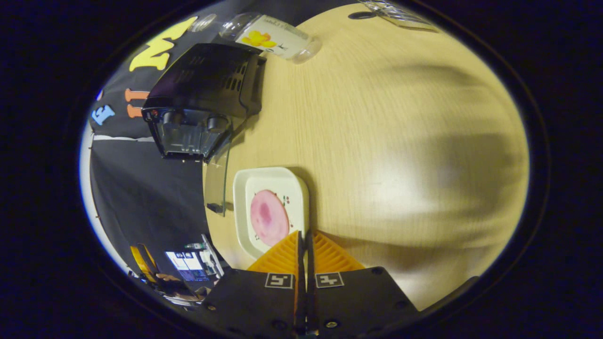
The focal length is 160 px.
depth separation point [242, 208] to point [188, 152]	14.8 centimetres
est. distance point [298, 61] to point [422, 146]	20.9 centimetres
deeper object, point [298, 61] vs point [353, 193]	point [298, 61]
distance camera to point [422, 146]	8.3 centimetres
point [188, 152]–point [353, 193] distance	49.6 centimetres
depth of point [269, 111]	21.9 centimetres
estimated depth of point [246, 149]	26.6 centimetres
